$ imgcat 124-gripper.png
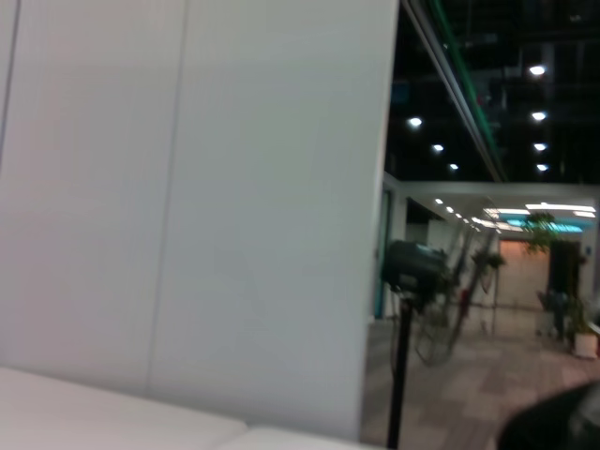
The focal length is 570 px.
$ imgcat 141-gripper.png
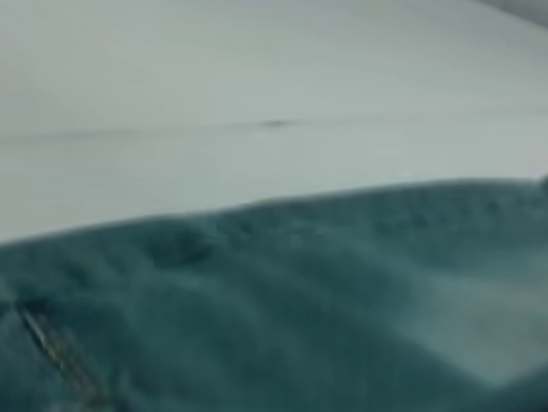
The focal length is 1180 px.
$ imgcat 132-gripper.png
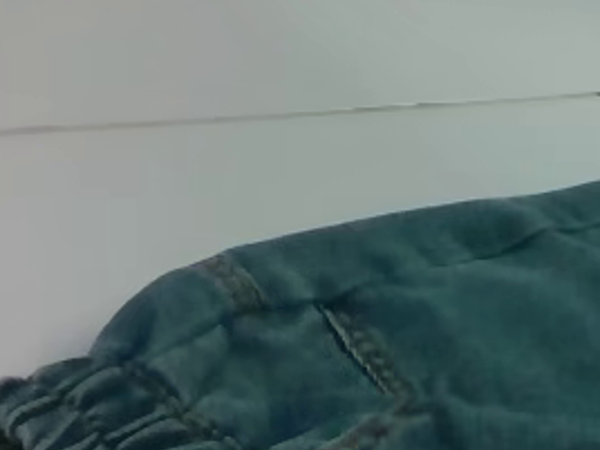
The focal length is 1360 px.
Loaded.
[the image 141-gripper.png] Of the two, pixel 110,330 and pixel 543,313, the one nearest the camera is pixel 110,330.
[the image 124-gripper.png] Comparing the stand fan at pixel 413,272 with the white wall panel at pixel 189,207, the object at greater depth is the stand fan.
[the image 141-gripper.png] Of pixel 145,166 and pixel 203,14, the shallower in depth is pixel 145,166.
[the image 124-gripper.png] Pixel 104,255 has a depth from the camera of 108.2 cm.
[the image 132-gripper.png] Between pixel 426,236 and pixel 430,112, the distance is 15.1 cm.
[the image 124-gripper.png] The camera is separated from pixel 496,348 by 682.7 cm.
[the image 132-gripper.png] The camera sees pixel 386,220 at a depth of 46.6 cm.
